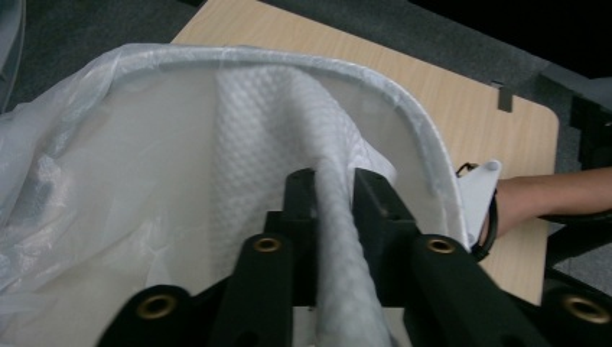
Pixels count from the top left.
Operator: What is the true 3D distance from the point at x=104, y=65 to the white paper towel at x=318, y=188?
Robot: Around 5.5 in
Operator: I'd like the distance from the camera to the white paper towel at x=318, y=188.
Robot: Around 3.8 in
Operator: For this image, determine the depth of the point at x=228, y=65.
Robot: Around 6.9 in
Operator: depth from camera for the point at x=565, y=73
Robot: Around 53.0 in
